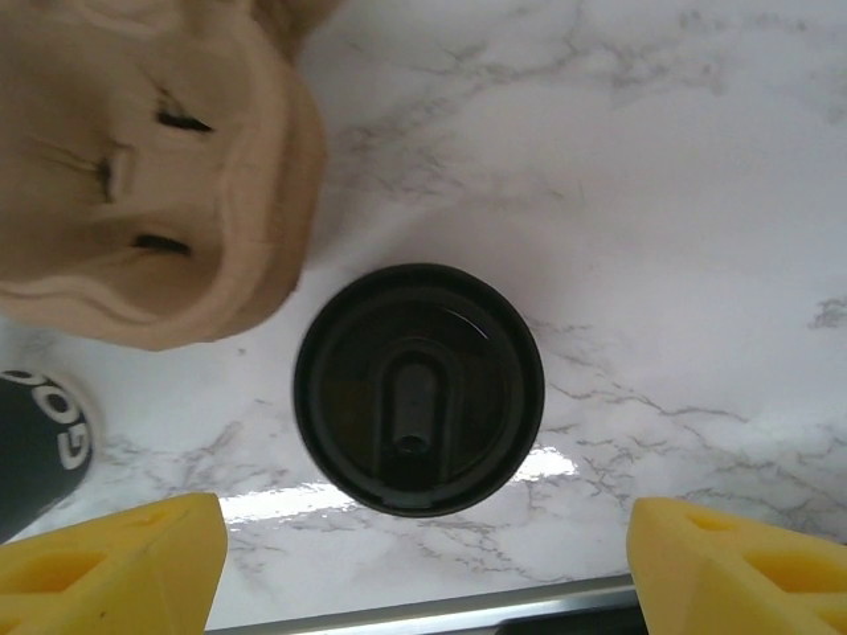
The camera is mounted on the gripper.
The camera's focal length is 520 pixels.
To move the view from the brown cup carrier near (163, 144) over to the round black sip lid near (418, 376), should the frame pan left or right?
Right.
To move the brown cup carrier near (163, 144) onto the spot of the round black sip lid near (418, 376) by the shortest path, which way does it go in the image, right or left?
Right.
